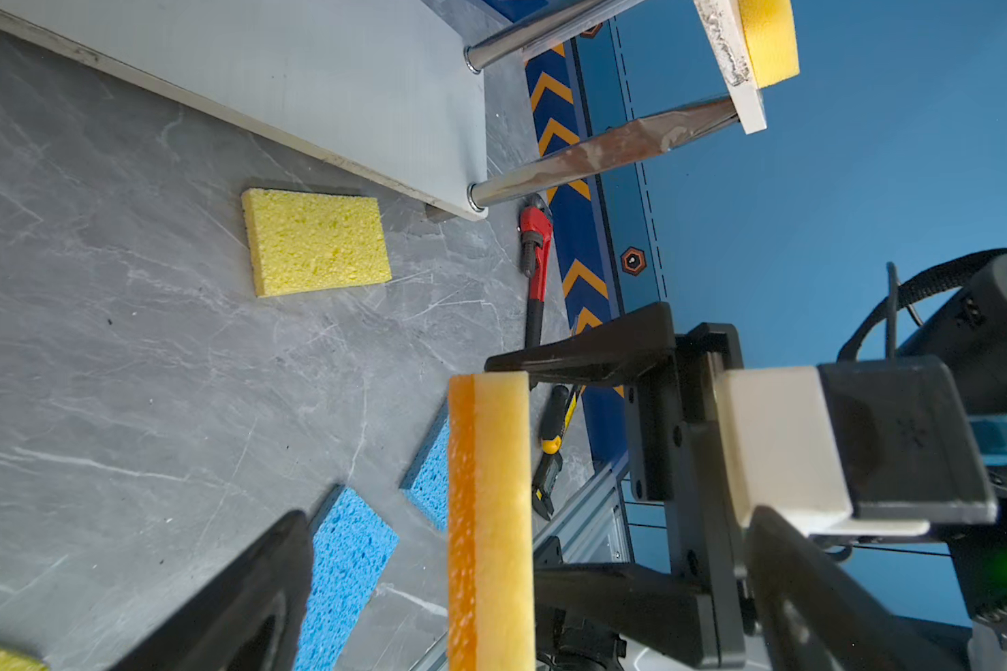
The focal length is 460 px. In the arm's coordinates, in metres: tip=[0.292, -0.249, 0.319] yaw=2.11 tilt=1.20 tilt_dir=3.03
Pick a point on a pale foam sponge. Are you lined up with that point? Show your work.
Pale foam sponge: pixel (490, 532)
Spot straight below the gripper: (62, 489)
Gap right in the image ≈ 0.015 m
Gap up in the image ≈ -0.003 m
Image right, in the arm's axes = (cos(yaw), sin(yaw)) = (cos(2.11), sin(2.11)) = (-0.513, 0.858)
Image up, in the arm's axes = (-sin(yaw), cos(yaw)) = (-0.858, -0.513)
Move = gap right × image right + gap up × image up = 0.015 × (-0.513, 0.858) + (-0.003) × (-0.858, -0.513) = (-0.005, 0.014) m
New position = tip + move = (0.292, -0.249) + (-0.005, 0.014) = (0.287, -0.235) m
Length of the move = √((-0.005)² + 0.014²) = 0.015 m
Lined up (within 0.02 m)? 0.015 < 0.02, so yes
